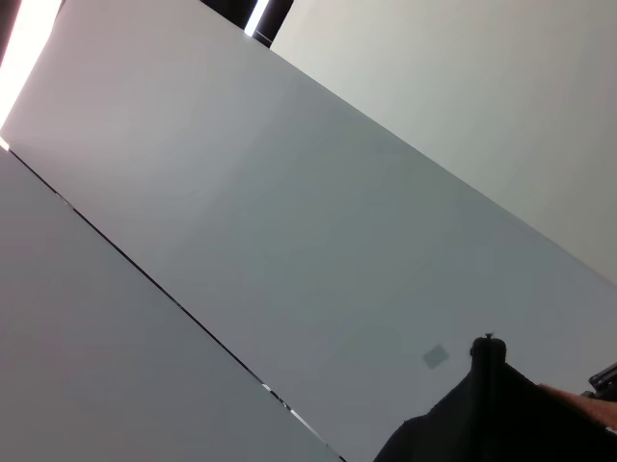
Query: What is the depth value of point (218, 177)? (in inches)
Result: 32.9in
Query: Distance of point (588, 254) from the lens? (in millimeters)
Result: 1512mm
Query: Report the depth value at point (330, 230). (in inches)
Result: 30.2in
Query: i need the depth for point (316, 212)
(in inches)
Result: 30.5in
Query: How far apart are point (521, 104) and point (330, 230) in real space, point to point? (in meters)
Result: 1.055m
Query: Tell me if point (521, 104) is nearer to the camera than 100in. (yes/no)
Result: yes
